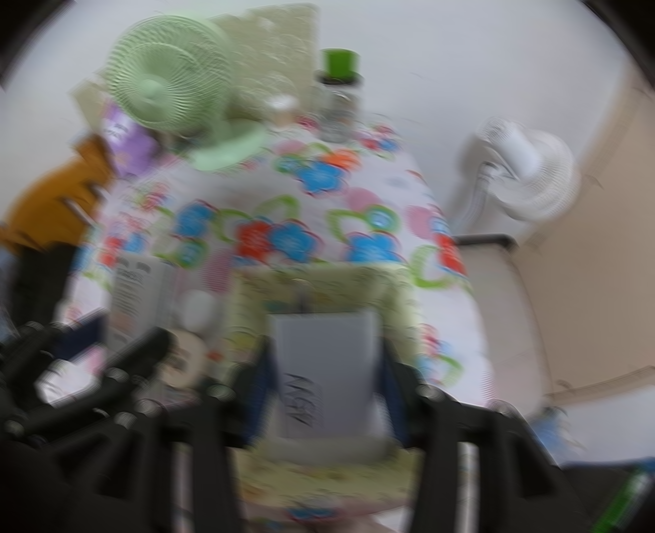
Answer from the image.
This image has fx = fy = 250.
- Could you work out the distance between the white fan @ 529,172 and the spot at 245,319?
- 68.4 centimeters.
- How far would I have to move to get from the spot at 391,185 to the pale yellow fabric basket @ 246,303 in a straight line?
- 30.7 centimeters.
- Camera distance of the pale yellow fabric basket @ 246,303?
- 21.4 centimeters.
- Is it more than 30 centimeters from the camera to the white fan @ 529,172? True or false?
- True.
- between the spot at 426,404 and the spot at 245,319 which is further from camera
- The spot at 245,319.
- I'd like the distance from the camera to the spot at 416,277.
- 31.4 centimeters.
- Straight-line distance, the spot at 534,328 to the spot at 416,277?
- 122.0 centimeters.
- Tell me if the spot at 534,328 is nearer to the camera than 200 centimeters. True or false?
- True.
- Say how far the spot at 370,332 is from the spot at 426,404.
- 3.9 centimeters.
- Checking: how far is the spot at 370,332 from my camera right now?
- 10.2 centimeters.
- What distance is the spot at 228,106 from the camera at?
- 44.2 centimeters.
